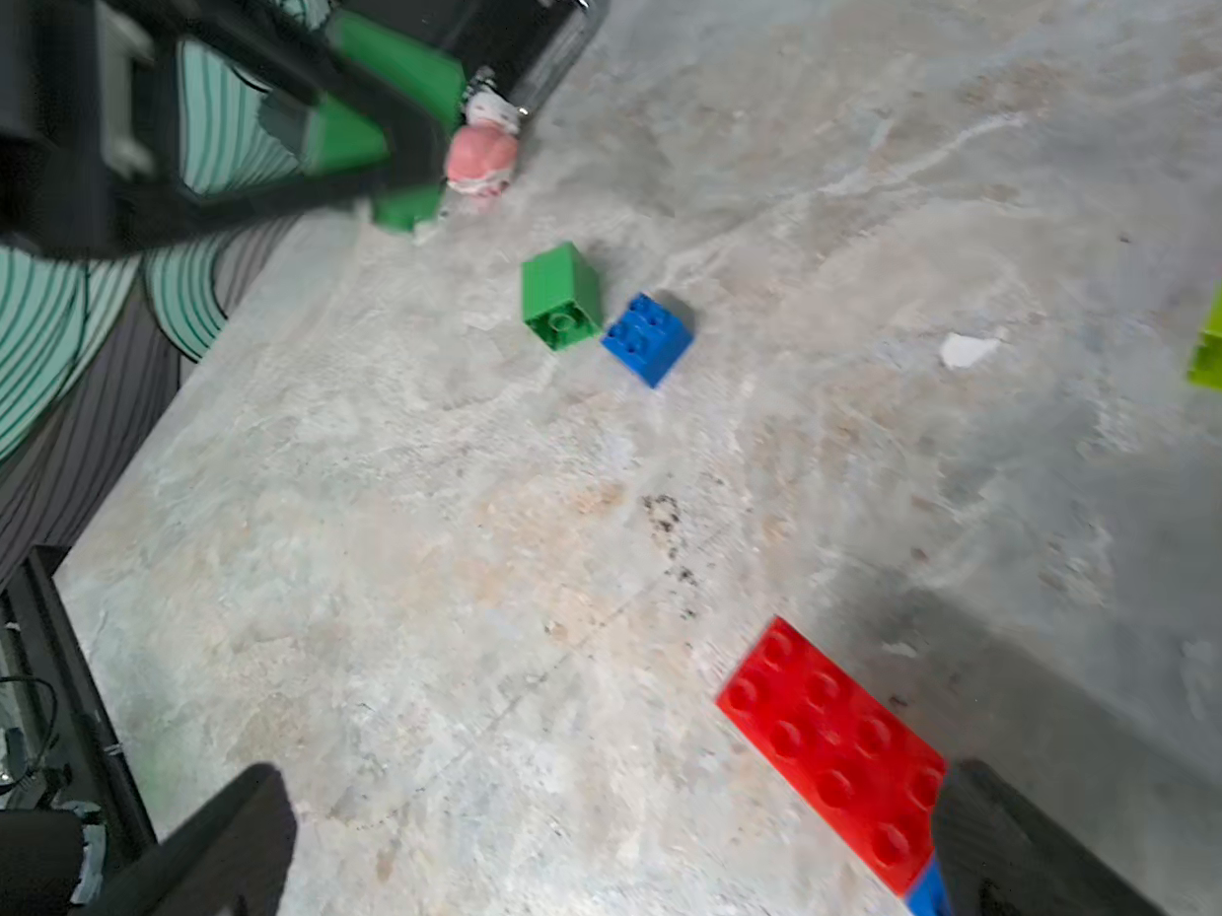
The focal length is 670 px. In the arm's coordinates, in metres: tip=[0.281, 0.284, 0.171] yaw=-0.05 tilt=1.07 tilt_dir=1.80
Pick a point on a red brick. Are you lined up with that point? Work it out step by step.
Red brick: pixel (828, 742)
Going straight down, the gripper lands at: (829, 832)
Gap right in the picture ≈ 0.013 m
Gap up in the picture ≈ 0.019 m
Picture right, in the arm's axes = (cos(yaw), sin(yaw)) = (cos(-0.05), sin(-0.05)) = (0.999, -0.050)
Picture up, in the arm's axes = (-sin(yaw), cos(yaw)) = (0.050, 0.999)
Move = gap right * picture right + gap up * picture up = 0.013 * (0.999, -0.050) + 0.019 * (0.050, 0.999) = (0.014, 0.018) m
Goal = tip + move = (0.281, 0.284) + (0.014, 0.018) = (0.295, 0.302) m
Distance to move = sqrt(0.014^2 + 0.018^2) = 0.023 m
Lined up (within 0.02 m)? 0.023 >= 0.02, so no
